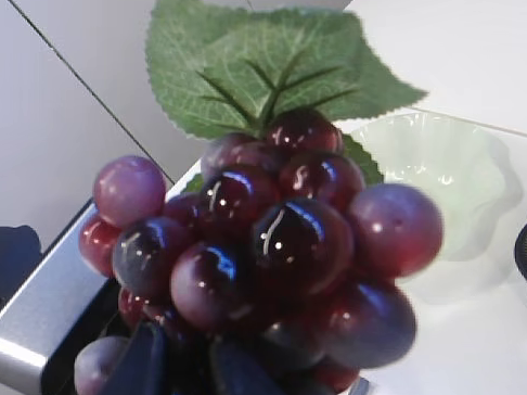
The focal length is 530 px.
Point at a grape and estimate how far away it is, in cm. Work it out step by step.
Location: (395, 221)
Opposite edges: (387, 184), (406, 275)
Span in the image = √((406 − 387)² + (275 − 184)²) = 93 px
True span ≈ 1.9 cm
Depth = focal length × true span ÷ span in the image = 530 × 1.9 ÷ 93 = 10.8 cm
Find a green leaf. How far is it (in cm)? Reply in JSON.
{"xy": [228, 69], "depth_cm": 12.5}
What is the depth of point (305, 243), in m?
0.098
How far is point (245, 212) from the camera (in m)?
0.109
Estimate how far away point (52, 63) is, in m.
1.124
